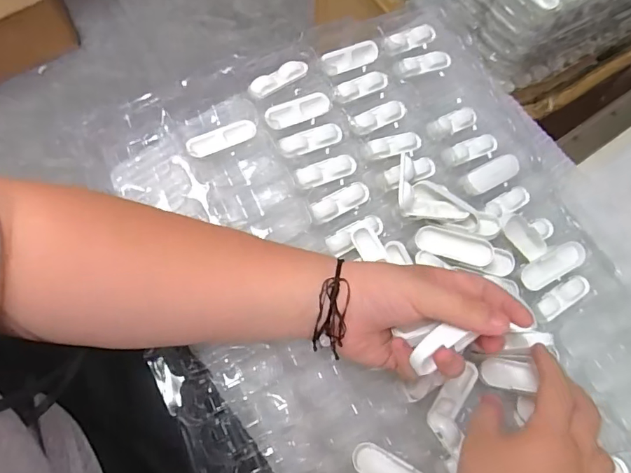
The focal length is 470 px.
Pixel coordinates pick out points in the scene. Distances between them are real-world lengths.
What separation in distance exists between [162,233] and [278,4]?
1111 mm

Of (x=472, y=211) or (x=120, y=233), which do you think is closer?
(x=120, y=233)

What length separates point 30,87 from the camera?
4.245ft

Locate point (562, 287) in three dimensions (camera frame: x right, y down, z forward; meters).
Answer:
(0.227, 0.047, 0.434)

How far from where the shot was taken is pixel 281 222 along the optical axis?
1.319ft

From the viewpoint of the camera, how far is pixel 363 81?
461mm

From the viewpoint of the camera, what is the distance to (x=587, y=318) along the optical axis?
430 mm

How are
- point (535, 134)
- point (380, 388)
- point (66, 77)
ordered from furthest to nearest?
point (66, 77), point (535, 134), point (380, 388)

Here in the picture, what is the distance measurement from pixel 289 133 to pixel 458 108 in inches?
7.08

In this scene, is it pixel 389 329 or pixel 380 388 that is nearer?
pixel 389 329

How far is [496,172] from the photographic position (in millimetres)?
449

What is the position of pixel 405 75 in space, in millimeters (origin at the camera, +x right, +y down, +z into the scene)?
(90, -163, 475)

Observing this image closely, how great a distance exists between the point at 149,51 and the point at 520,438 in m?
1.492

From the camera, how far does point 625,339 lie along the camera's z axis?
0.423 meters

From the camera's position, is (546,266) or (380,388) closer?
(380,388)

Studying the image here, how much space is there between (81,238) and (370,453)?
256mm

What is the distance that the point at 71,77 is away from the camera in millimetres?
1366

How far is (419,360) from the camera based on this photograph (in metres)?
0.307

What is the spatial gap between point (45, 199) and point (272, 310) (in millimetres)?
161

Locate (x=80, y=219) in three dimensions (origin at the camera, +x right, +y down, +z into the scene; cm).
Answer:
(-15.0, -1.1, 30.0)

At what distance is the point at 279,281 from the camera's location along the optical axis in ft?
1.023

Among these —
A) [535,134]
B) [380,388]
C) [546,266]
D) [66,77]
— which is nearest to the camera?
[380,388]

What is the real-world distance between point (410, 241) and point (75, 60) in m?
1.326
